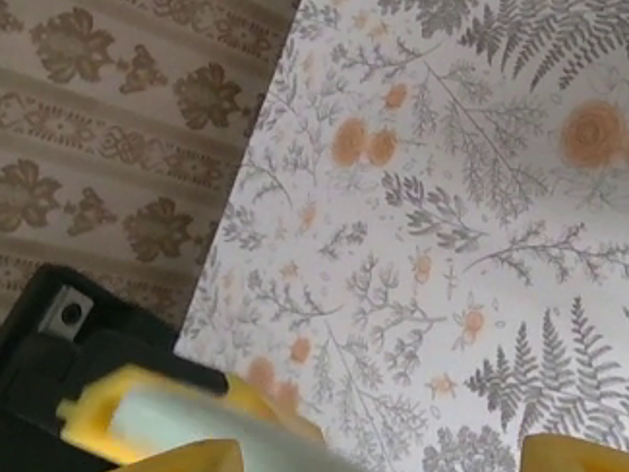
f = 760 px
**What's the camera depth reading for the spot at pixel x=521, y=4? Say it as you would aloud.**
Nineteen inches

**The spot at pixel x=599, y=347: less than 8.9 inches from camera?**
No

**Range to the spot at pixel x=372, y=324? Say it as you would aloud.**
Twenty-one inches

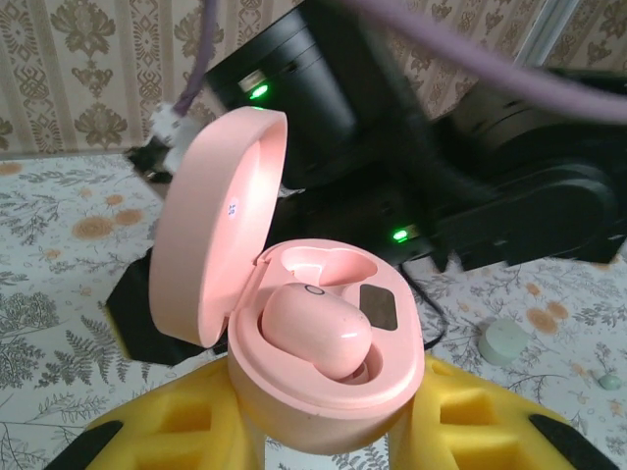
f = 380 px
**What's the camera depth reading for the spot at pixel x=273, y=237? Say it as you would aloud.**
Seven inches

**The spot at pixel x=549, y=24: less than 60 inches from camera?**
Yes

**Range to the spot at pixel x=499, y=40? Say it as you would aloud.**
Thirty-one inches

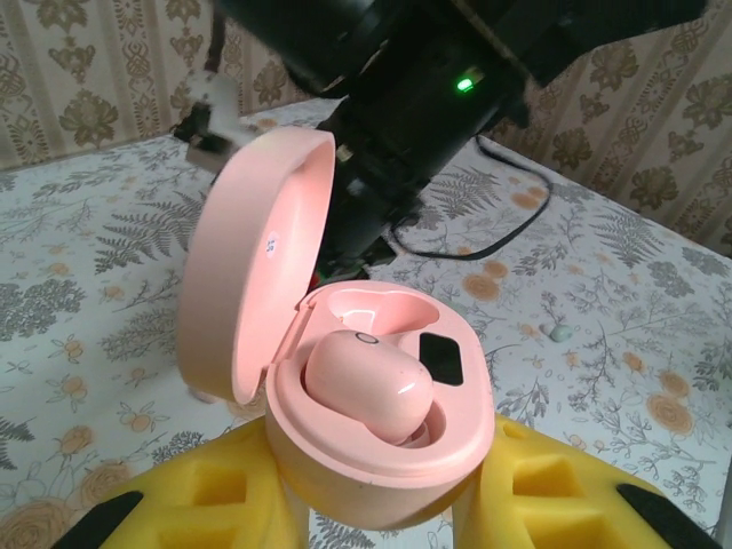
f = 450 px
**What's the camera depth reading for the spot at pixel x=92, y=361? Say it as you would aloud.**
Thirteen inches

**The spot at pixel x=559, y=54: less than 3.5 inches from camera?**
No

**Range to the spot at pixel x=133, y=289? Say it as you would aloud.**
Fifteen inches

